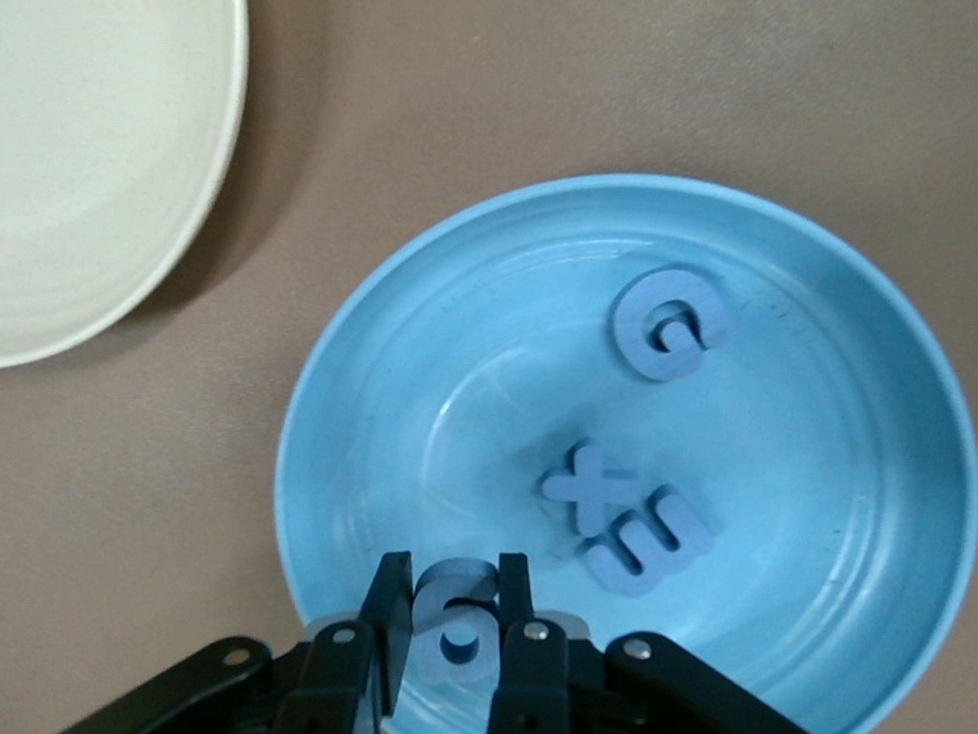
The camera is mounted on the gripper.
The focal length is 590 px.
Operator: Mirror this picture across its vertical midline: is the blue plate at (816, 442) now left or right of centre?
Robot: left
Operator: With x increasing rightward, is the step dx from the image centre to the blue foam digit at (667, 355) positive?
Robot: yes
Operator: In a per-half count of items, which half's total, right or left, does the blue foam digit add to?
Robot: right
